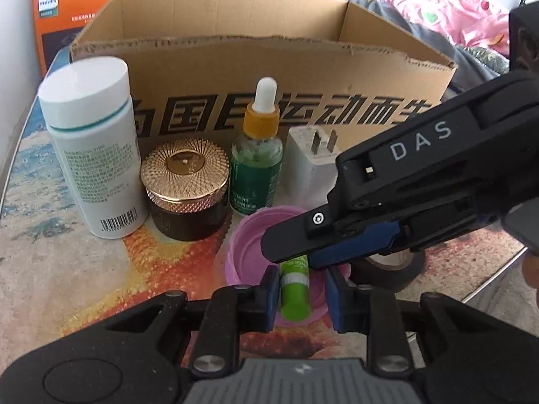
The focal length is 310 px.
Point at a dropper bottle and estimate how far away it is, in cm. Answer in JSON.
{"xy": [256, 146], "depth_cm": 18.1}
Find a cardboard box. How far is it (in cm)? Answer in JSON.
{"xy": [196, 50], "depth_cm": 16.5}
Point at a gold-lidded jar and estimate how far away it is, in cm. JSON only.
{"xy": [184, 174], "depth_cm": 17.5}
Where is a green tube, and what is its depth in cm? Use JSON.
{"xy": [295, 302], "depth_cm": 13.5}
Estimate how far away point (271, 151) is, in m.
0.186
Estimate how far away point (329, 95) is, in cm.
22.8
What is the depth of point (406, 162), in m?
0.092
